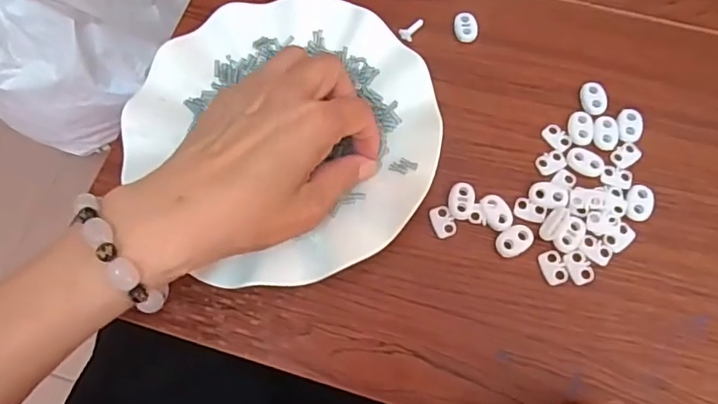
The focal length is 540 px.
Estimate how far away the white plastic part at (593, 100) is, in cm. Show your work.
Endpoints: (594, 82), (594, 115)
Actual span ≈ 2.2 cm
Span in the image = 115 - 82 = 33 px
Depth = focal length * actual span / span in the image = 540 * 2.2 / 33 = 36.0 cm
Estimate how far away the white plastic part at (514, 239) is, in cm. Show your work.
Endpoints: (496, 250), (532, 231)
Actual span ≈ 2.4 cm
Span in the image = sqrt((532 - 496)^2 + (250 - 231)^2) = 41 px
Depth = focal length * actual span / span in the image = 540 * 2.4 / 41 = 31.6 cm
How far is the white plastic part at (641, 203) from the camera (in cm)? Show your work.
Endpoints: (640, 184), (640, 222)
Actual span ≈ 2.3 cm
Span in the image = 222 - 184 = 38 px
Depth = focal length * actual span / span in the image = 540 * 2.3 / 38 = 32.7 cm
